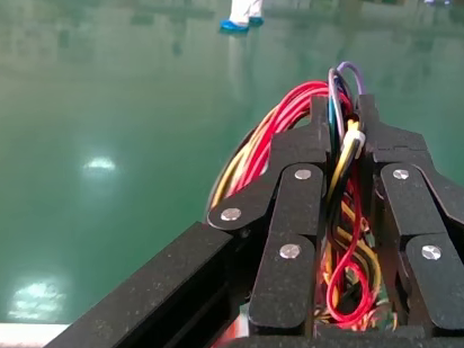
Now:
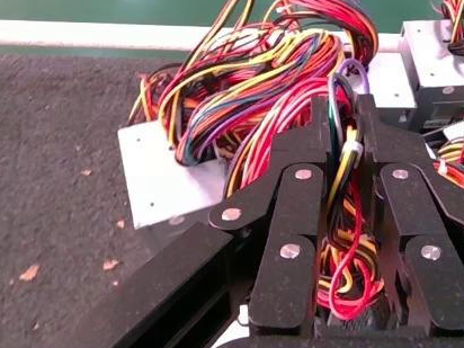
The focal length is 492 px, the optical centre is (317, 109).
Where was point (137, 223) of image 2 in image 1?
out of view
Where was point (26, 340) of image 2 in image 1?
out of view
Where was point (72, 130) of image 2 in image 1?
out of view
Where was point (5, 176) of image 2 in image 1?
out of view
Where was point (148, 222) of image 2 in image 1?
out of view
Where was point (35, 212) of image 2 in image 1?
out of view
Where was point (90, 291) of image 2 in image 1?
out of view
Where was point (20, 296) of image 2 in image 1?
out of view
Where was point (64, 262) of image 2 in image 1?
out of view
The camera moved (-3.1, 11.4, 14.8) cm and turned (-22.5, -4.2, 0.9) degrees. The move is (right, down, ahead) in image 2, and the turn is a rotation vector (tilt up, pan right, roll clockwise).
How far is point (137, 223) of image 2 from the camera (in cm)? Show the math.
In image 1: out of view, so can't triangulate
Depth ≈ 31.9 cm
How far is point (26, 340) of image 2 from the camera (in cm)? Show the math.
In image 1: out of view, so can't triangulate
Depth ≈ 40.1 cm
